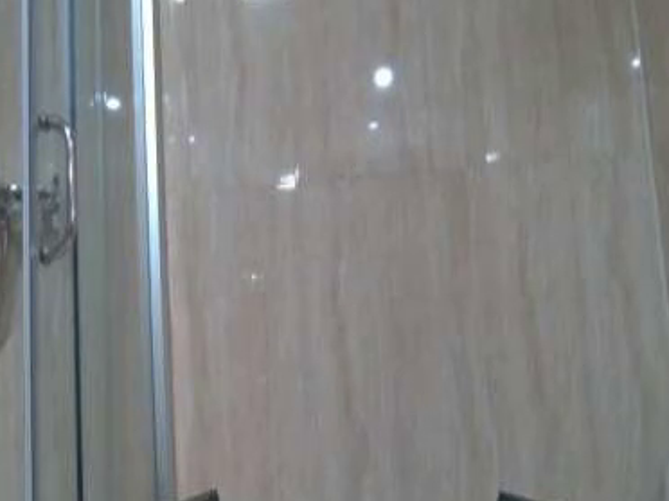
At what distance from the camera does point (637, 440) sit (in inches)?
49.13

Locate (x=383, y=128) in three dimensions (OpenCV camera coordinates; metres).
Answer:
(0.114, -0.207, 1.349)

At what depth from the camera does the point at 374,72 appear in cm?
136.8

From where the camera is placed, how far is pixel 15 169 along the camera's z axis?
128.4cm

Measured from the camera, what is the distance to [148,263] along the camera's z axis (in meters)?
1.251

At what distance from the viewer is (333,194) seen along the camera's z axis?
1320mm

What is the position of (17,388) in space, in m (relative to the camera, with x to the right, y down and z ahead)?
(-0.653, 0.213, 1.185)

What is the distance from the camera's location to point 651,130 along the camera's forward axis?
1.357 m

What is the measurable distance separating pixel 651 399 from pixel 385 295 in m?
0.606

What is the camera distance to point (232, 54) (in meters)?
1.360

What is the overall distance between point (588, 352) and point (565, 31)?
563 millimetres

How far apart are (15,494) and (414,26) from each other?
115.0cm

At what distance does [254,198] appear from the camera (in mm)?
1311

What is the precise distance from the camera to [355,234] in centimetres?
130.6

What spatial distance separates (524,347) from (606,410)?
0.205 metres

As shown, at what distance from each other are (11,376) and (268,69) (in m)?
0.744

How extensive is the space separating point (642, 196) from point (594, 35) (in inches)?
11.99

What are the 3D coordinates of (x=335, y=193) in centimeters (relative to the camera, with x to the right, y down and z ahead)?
(0.4, -9.6, 132.1)
